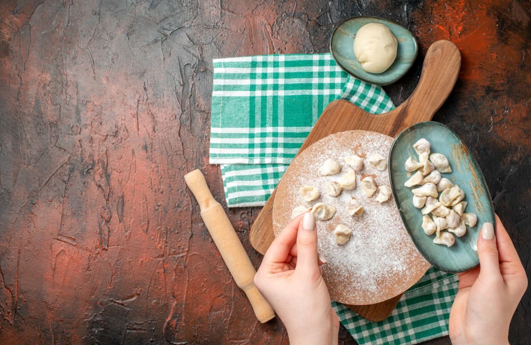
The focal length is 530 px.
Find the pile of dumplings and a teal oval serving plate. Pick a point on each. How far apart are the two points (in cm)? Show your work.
Pile of dumplings: pixel (431, 197), depth: about 63.1 cm
Teal oval serving plate: pixel (458, 176), depth: about 64.0 cm
Gap in the image plane: about 4.3 cm
Depth gap = 64.0 - 63.1 = 0.9 cm
Straight-line distance = sqrt(gap in the image plane^2 + depth gap^2) = sqrt(4.3^2 + 0.9^2) = 4.4 cm
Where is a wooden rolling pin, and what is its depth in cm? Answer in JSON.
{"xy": [229, 244], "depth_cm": 71.4}
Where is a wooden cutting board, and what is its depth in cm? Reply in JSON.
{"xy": [383, 123], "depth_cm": 70.3}
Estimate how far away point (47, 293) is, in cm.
73.4
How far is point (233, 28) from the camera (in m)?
0.756
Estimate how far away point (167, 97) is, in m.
0.751
